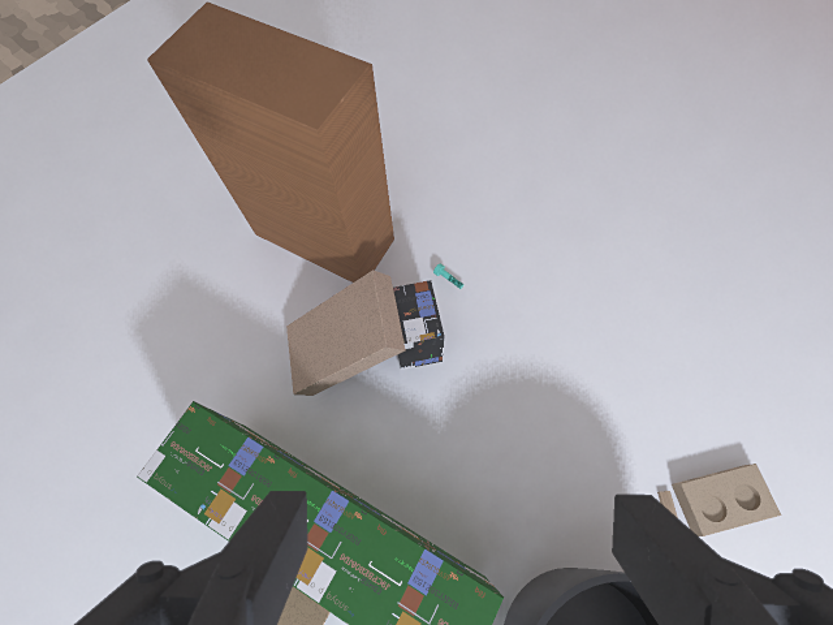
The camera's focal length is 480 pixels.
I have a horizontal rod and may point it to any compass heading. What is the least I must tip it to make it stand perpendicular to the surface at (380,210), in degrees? 0 deg
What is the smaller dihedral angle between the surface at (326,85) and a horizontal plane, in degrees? 0 deg
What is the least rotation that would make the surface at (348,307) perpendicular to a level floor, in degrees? 50 deg
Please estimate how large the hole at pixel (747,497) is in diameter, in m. 0.018 m
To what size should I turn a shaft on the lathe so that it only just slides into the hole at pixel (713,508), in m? 0.018 m
